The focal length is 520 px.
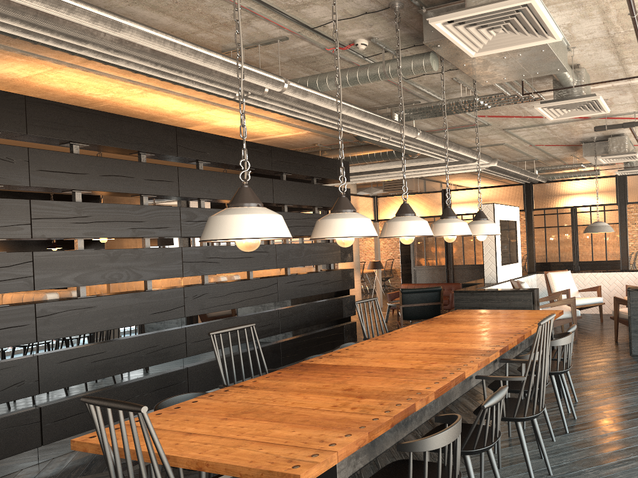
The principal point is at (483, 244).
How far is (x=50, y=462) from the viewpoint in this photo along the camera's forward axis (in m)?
3.89

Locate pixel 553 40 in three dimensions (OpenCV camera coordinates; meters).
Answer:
(0.43, -1.25, 3.17)

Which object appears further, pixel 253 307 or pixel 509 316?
pixel 253 307

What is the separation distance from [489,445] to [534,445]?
4.20 ft

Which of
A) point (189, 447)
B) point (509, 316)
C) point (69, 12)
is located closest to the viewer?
point (189, 447)

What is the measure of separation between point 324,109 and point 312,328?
10.6ft

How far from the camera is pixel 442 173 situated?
9138 mm

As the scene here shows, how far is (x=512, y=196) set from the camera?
449 inches

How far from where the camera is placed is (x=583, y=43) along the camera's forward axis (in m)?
4.28

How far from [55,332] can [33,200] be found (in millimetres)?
1002

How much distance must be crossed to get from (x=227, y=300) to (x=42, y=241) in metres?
6.02

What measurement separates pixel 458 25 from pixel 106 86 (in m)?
3.81

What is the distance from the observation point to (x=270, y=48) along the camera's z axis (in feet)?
13.4

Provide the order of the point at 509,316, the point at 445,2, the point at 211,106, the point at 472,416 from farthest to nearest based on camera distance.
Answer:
the point at 211,106 > the point at 509,316 > the point at 472,416 > the point at 445,2

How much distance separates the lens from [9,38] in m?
3.68

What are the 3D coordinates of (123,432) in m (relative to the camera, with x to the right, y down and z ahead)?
(-1.20, 0.63, 1.73)

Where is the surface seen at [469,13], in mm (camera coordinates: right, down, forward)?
(-78, -1225, 2748)

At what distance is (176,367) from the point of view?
4.93 metres

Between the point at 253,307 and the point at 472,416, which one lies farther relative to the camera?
the point at 253,307

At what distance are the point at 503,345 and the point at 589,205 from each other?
25.1ft

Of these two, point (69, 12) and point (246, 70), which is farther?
point (246, 70)

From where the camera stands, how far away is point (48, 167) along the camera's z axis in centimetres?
395

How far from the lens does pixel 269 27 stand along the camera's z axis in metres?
3.70
